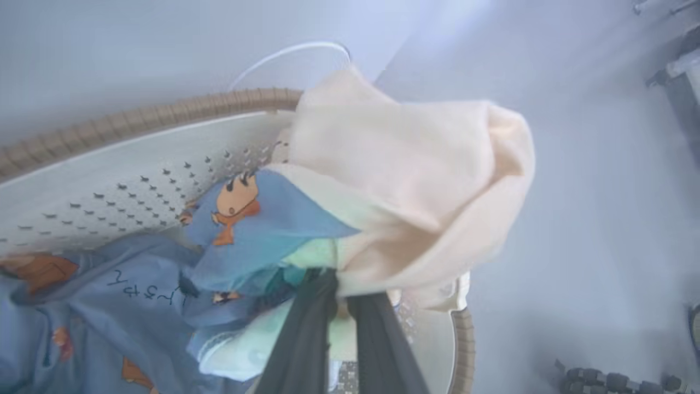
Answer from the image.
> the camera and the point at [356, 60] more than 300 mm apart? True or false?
False.
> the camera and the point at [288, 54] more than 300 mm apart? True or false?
False.
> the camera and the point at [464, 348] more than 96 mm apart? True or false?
True.
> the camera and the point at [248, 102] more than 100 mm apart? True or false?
True.
